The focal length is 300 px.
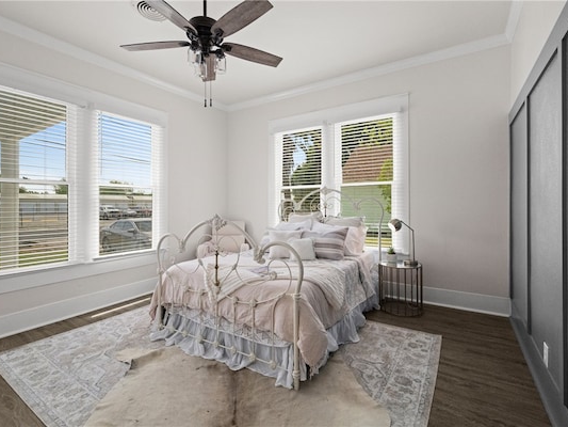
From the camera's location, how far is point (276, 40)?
335 cm

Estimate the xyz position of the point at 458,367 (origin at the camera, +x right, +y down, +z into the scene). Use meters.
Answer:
(1.34, 1.18, 2.36)

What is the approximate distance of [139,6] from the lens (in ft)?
6.84

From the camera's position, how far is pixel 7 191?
2973 mm

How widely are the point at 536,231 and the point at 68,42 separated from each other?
4.84 m

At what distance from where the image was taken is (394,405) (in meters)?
1.92

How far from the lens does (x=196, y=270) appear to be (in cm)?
271

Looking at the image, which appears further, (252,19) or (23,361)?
(23,361)

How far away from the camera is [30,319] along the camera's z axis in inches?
122

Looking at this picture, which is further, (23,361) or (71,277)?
(71,277)

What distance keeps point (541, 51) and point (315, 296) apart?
2277mm

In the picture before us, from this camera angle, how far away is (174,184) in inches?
183

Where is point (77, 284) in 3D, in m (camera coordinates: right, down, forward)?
(-2.46, 0.84, 3.52)

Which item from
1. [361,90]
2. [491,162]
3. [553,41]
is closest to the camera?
[553,41]

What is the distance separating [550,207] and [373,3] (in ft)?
7.33

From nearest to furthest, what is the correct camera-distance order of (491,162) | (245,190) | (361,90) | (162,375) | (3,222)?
(162,375)
(3,222)
(491,162)
(361,90)
(245,190)

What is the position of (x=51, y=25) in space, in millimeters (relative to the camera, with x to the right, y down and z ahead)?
(-2358, -1906, 2993)

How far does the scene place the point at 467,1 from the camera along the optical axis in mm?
2820

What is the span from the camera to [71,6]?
2730mm

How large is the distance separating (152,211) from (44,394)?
2728 mm

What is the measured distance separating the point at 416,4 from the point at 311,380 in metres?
3.35

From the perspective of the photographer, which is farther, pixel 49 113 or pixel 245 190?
pixel 245 190

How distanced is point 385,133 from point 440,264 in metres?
1.83
